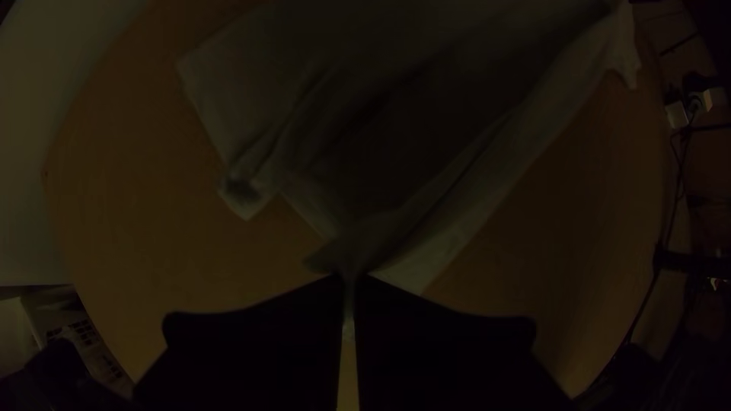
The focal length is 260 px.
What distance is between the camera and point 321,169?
157 millimetres

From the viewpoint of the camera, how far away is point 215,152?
18.0 cm

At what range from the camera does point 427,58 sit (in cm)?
15.1

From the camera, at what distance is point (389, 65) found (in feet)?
0.495

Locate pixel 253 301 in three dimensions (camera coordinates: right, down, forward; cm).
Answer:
(-6.9, 6.7, 17.5)

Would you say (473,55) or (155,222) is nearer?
(473,55)

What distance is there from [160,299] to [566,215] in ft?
1.190

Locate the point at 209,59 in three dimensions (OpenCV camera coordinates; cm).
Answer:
(-11.5, -12.3, 16.9)

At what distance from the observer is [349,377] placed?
171 mm

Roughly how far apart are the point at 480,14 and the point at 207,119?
23.2 cm

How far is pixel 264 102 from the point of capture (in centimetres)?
16.8

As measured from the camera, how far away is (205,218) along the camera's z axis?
0.585ft

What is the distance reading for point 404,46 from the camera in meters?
0.150

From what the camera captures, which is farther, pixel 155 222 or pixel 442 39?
pixel 155 222

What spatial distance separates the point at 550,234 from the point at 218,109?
286 mm

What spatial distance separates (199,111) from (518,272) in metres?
0.286

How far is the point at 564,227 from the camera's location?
0.173 meters

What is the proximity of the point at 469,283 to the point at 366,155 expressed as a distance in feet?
0.384

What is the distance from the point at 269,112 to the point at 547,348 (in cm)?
31.3

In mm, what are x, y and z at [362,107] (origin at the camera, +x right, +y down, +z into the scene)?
(8, -62, 153)
